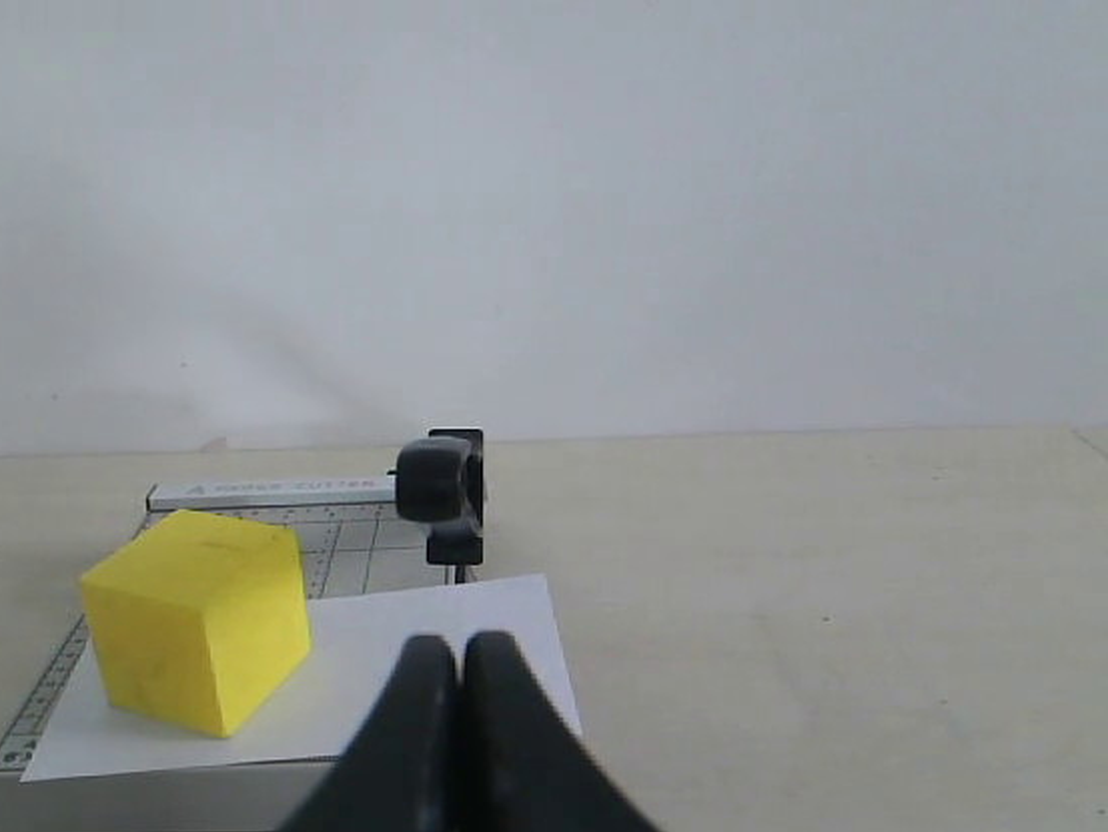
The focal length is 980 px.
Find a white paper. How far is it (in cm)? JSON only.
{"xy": [317, 710], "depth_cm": 39.5}
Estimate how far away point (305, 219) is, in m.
0.64
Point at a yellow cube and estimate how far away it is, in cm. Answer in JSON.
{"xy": [197, 606], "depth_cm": 36.2}
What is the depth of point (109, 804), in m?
0.38
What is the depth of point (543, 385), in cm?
68.0
